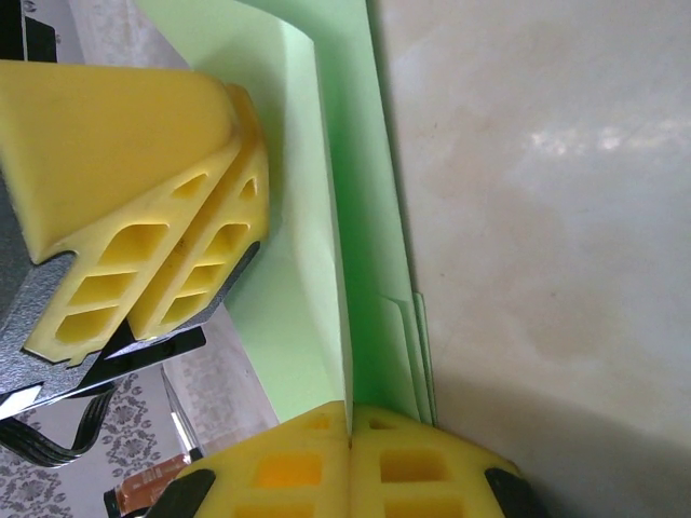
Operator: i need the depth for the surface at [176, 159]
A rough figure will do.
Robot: 7 centimeters.
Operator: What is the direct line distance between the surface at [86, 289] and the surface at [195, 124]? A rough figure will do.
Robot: 4 centimeters.
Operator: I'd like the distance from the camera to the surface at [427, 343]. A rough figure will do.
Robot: 7 centimeters.
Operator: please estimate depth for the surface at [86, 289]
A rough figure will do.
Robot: 8 centimeters.
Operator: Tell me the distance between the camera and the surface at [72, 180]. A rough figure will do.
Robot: 6 centimeters.
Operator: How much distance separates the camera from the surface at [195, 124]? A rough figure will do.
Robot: 7 centimeters.
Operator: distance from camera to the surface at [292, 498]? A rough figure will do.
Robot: 6 centimeters.
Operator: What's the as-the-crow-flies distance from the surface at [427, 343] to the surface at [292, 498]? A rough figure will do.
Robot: 3 centimeters.
